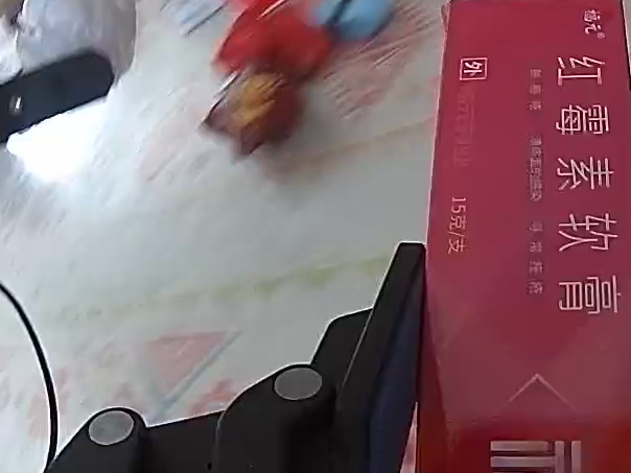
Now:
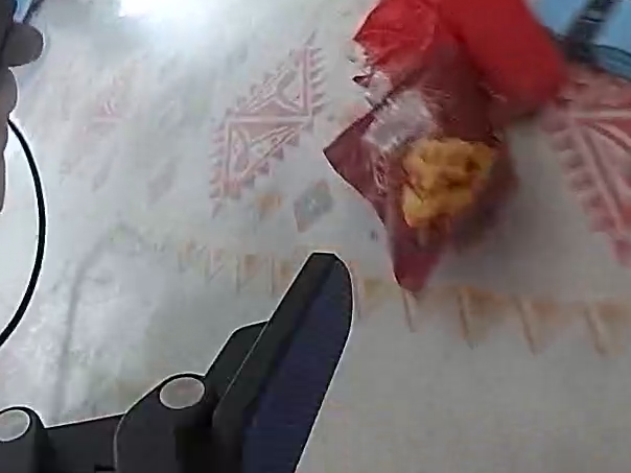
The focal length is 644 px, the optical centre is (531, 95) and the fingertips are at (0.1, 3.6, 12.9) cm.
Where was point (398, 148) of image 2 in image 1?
[231, 94]
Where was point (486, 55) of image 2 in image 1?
[283, 45]
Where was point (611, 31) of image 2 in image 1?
[349, 13]
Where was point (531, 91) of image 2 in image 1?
[310, 58]
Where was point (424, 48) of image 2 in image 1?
[250, 51]
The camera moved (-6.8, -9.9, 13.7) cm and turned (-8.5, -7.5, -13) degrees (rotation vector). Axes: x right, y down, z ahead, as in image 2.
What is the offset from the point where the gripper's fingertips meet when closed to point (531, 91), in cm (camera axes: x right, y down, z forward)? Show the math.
In image 1: (310, 58)
Lens distortion: small
Corrected for the turn = (310, 58) rotated by (8.5, 7.5, 13) degrees = (420, -75)
Shift in y = -75 - 91 = -166 px
Pixels from centre = -75 - 95 = -170 px
Depth = (focal length * move down - pixels from centre * move ahead) / shift = (644 * (-9.9) - (-170) * 13.7) / (-166) = (-6375.6 - (-2329)) / (-166) = -4046.6 / (-166) = 24.4 cm
Right of the camera = (x - centre x) * depth / focal length = (531 - 531) * 24.4 / 644 = 0.0 cm
Down from the camera = (y - centre y) * depth / focal length = (91 - 95) * 24.4 / 644 = -0.2 cm
Offset = (right, down, depth) - fingertips = (0.0, -0.2, 24.4) - (0.1, 3.6, 12.9) = (-0.1, -3.8, 11.5) cm
Is that point where the fingertips would close? no
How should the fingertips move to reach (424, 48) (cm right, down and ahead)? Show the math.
In image 1: (250, 51)
Lens distortion: too large to triangulate
Depth ≈ 24.9 cm
Right of the camera = (x - centre x) * depth / focal length = (424 - 531) * 24.9 / 644 = -4.1 cm
Down from the camera = (y - centre y) * depth / focal length = (48 - 95) * 24.9 / 644 = -1.8 cm
Offset = (right, down, depth) - fingertips = (-4.1, -1.8, 24.9) - (0.1, 3.6, 12.9) = (-4.2, -5.4, 12.0) cm
Is that point where the fingertips would close? no
